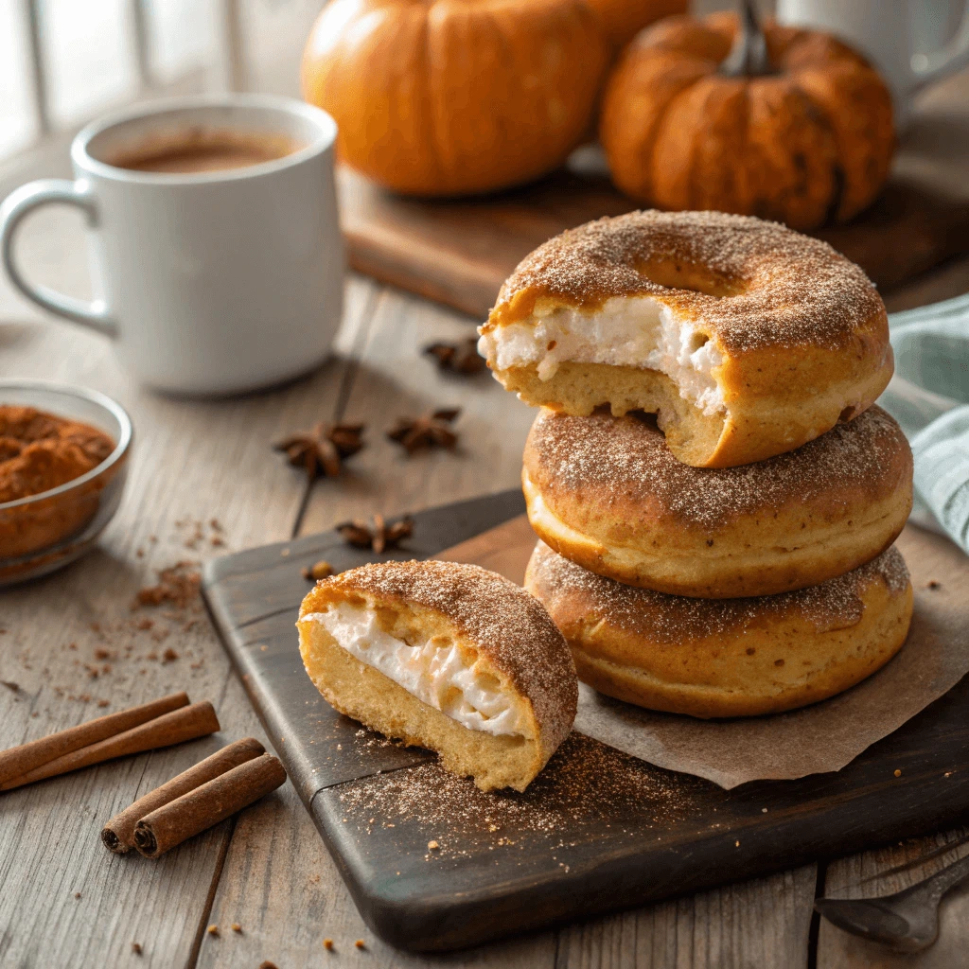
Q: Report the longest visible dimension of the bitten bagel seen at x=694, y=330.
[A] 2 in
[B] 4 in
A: B
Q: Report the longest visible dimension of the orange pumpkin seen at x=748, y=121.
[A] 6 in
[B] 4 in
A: B
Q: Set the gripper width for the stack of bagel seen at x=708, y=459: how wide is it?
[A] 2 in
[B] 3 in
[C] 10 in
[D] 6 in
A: B
